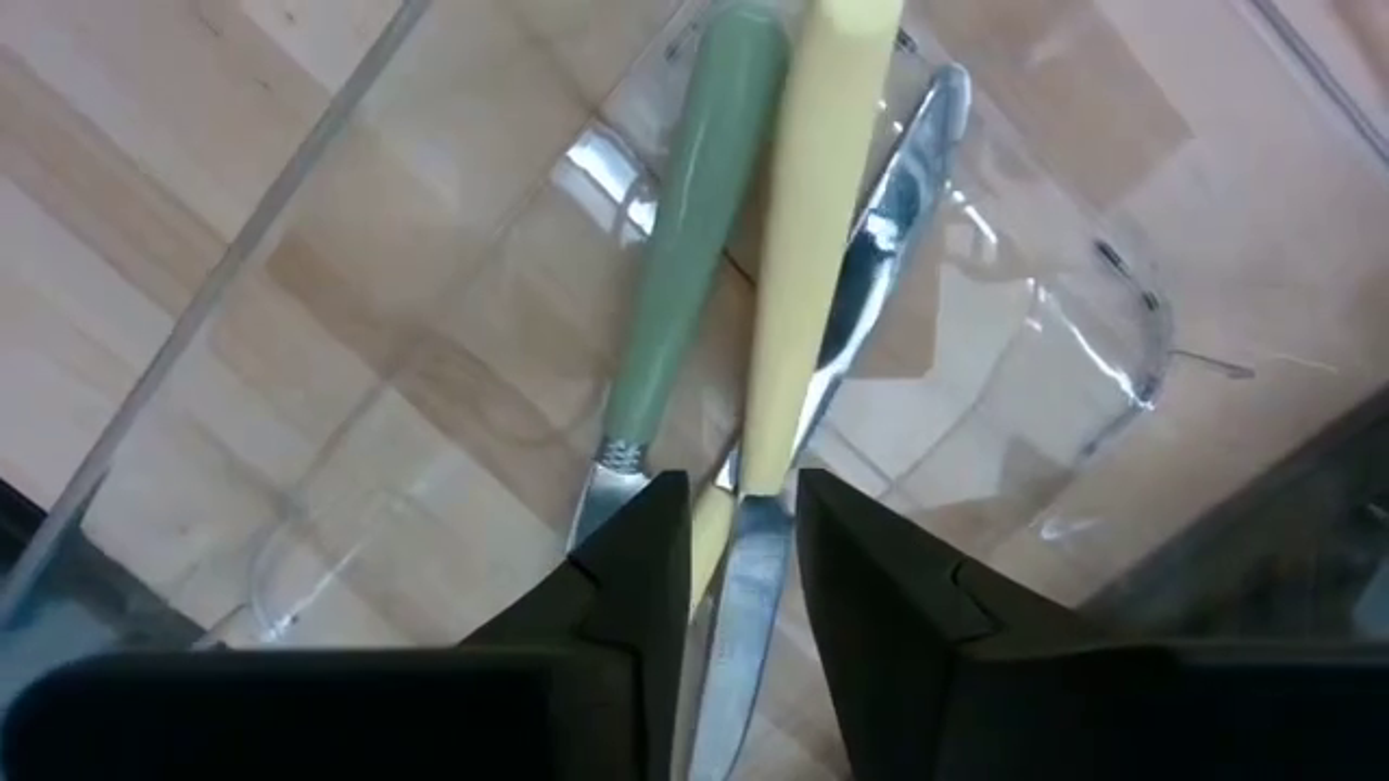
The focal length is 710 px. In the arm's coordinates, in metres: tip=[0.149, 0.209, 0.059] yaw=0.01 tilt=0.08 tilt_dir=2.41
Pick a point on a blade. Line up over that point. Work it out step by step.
Blade: pixel (738, 504)
Spot straight below the gripper: (753, 418)
Error right in the picture ≈ -0.002 m
Error up in the picture ≈ -0.022 m
Picture right, in the arm's axes = (cos(yaw), sin(yaw)) = (cos(0.01), sin(0.01)) = (1.000, 0.010)
Picture up, in the arm's axes = (-sin(yaw), cos(yaw)) = (-0.010, 1.000)
Move = error right × picture right + error up × picture up = -0.002 × (1.000, 0.010) + (-0.022) × (-0.010, 1.000) = (-0.002, -0.022) m
New position = tip + move = (0.149, 0.209) + (-0.002, -0.022) = (0.147, 0.187) m
Distance to move = √((-0.002)² + (-0.022)²) = 0.022 m
Lined up before moving (within 0.02 m)? 0.022 ≥ 0.02, so no
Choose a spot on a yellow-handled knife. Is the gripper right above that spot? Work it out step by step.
Yellow-handled knife: pixel (819, 218)
Spot straight below the gripper: (753, 418)
Error right in the picture ≈ 0.010 m
Error up in the picture ≈ 0.041 m
Picture right, in the arm's axes = (cos(yaw), sin(yaw)) = (cos(0.01), sin(0.01)) = (1.000, 0.010)
Picture up, in the arm's axes = (-sin(yaw), cos(yaw)) = (-0.010, 1.000)
Move = error right × picture right + error up × picture up = 0.010 × (1.000, 0.010) + 0.041 × (-0.010, 1.000) = (0.010, 0.041) m
New position = tip + move = (0.149, 0.209) + (0.010, 0.041) = (0.159, 0.250) m
Distance to move = √(0.010² + 0.041²) = 0.042 m
Lined up (within 0.02 m)? 0.042 ≥ 0.02, so no
